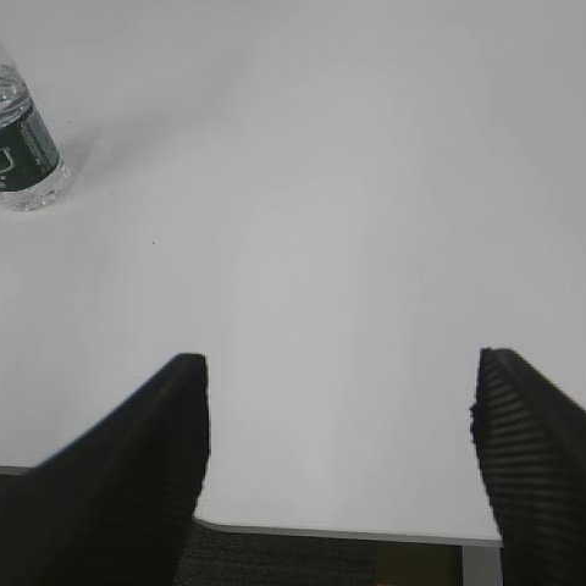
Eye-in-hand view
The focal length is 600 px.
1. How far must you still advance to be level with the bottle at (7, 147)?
Something like 29.5 centimeters.
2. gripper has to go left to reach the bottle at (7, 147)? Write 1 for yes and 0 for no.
1
